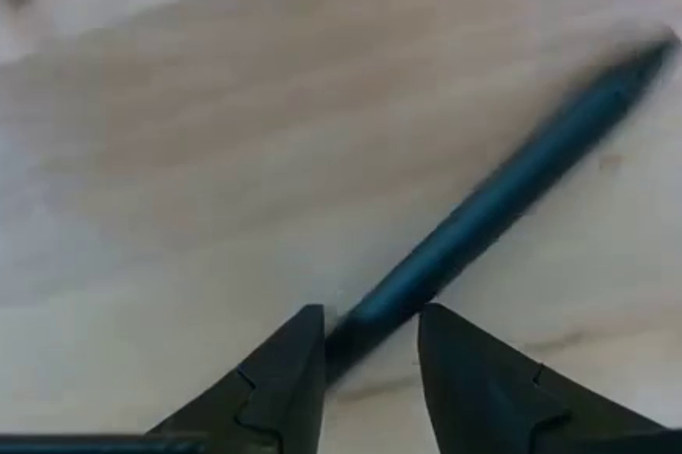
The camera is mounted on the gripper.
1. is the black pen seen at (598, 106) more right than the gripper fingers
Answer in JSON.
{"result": true}
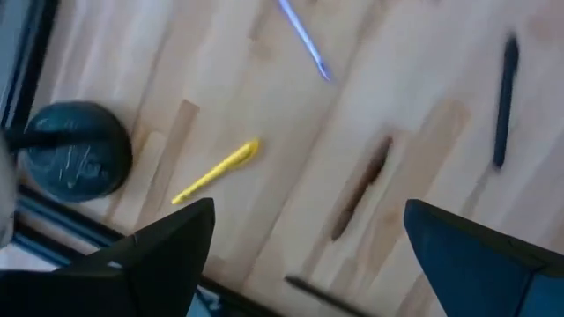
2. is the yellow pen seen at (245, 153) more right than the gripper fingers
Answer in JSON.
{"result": false}
